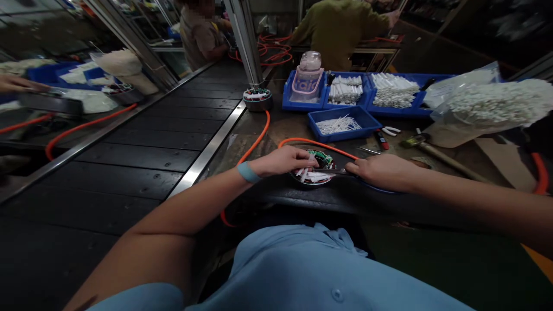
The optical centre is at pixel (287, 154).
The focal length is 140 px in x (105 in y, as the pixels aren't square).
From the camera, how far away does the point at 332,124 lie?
49.1 centimetres

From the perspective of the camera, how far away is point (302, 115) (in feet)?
1.840

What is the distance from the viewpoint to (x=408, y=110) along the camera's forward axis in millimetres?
485

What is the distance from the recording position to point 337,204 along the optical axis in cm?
33.4

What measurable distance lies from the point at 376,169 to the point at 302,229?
0.305 m

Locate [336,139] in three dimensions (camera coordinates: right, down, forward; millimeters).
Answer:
(157, -65, 431)

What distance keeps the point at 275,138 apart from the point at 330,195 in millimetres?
292

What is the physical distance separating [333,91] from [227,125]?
1.480 ft

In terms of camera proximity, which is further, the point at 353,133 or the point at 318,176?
the point at 353,133

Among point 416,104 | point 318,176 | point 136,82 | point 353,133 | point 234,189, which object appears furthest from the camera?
point 136,82

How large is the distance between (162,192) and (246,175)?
327 mm

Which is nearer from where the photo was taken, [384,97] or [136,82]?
[384,97]

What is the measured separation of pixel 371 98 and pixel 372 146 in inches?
9.34

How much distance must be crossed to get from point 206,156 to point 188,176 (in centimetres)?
9.2

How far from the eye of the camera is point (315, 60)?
0.438 meters

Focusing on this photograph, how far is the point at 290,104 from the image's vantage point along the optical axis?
0.530m

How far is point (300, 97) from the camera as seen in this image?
0.573 metres

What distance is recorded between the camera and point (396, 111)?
49.0cm

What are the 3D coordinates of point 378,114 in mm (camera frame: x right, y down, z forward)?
(351, -205, 522)

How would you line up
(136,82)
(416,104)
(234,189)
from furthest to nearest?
(136,82)
(416,104)
(234,189)

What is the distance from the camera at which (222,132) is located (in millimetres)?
511

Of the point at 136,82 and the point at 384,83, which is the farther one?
the point at 136,82

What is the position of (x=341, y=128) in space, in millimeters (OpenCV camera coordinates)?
(191, -120, 479)
